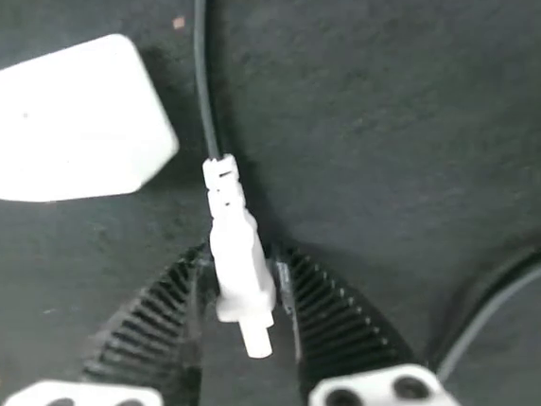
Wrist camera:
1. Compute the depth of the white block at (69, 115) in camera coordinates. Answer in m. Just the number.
0.093
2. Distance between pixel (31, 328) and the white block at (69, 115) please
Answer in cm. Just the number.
9.7
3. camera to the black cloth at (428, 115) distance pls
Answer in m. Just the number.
0.099
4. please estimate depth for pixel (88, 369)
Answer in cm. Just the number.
8.3
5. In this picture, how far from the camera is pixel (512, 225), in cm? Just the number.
11.2
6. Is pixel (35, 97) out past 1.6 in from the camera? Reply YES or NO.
YES
